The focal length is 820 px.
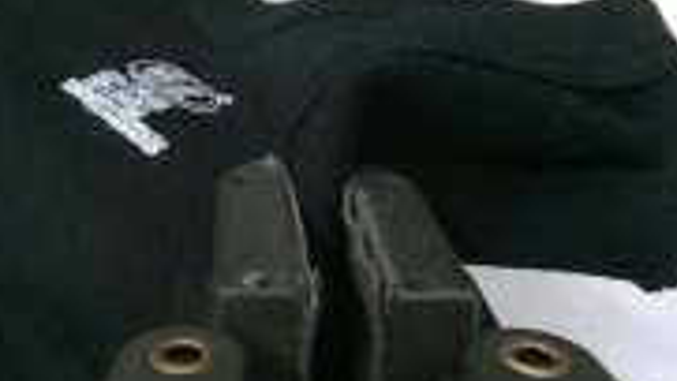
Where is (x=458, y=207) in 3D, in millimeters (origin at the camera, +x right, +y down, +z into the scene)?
(15, 2, 112)

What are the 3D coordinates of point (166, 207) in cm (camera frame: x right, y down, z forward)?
(-2.7, 0.3, 12.3)

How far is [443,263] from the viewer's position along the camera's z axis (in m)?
0.082

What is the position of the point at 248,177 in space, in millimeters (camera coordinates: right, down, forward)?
(-11, -2, 99)

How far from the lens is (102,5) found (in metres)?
0.166

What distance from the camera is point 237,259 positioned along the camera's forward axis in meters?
0.081

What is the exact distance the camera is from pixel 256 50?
0.489 ft

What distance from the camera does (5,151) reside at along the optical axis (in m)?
0.143

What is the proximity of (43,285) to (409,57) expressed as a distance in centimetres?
6.8

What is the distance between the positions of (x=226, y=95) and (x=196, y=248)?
1.44 inches

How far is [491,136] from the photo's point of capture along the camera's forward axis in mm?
105

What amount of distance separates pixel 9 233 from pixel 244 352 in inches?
3.18

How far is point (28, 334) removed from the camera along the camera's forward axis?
5.20 inches

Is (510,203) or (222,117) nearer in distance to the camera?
(510,203)

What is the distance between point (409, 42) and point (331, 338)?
39mm

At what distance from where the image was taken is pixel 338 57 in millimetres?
112

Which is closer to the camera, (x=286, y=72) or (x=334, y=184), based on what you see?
(x=334, y=184)

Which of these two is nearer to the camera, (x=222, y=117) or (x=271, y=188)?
(x=271, y=188)

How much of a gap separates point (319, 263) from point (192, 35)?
0.270ft

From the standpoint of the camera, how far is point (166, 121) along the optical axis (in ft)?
0.456
